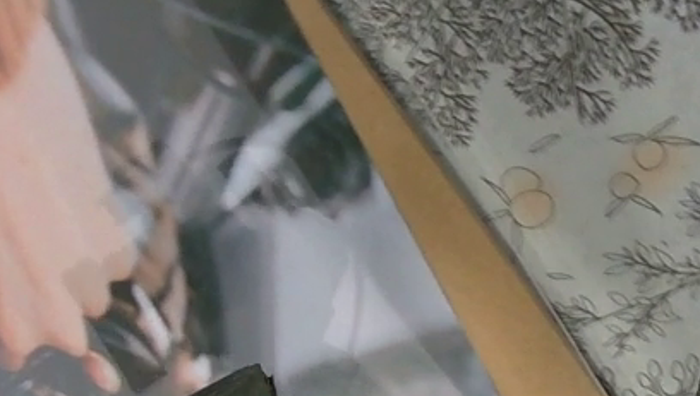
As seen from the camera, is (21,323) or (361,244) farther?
(21,323)

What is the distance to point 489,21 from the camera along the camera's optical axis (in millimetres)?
158

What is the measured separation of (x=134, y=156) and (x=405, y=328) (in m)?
0.091

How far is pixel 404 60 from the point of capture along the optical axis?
0.566ft

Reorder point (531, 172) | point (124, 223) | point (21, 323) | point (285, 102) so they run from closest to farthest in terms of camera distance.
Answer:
point (531, 172), point (285, 102), point (124, 223), point (21, 323)

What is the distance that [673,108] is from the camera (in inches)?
5.60

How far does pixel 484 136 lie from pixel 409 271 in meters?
0.041

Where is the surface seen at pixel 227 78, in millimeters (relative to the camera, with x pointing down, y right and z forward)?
(-29, -29, 195)

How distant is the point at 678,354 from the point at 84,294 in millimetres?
193

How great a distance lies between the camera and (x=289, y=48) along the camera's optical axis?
0.597 ft

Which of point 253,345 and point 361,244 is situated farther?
point 253,345

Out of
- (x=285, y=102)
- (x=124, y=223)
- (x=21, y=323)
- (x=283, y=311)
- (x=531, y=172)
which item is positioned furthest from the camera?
(x=21, y=323)

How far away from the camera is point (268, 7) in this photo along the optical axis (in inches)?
7.11

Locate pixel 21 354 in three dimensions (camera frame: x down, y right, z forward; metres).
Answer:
(0.061, -0.123, 0.303)

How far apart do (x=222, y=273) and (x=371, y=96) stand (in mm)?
78

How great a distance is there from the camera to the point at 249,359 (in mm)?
233

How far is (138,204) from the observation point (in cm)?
23.1

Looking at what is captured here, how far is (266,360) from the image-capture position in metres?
0.229

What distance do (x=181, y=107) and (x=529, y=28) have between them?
0.317 ft

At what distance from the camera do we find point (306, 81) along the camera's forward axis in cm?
18.3

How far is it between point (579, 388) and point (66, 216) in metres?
0.169

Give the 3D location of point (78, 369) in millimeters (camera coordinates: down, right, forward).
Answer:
(63, -98, 286)

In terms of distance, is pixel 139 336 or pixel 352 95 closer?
pixel 352 95
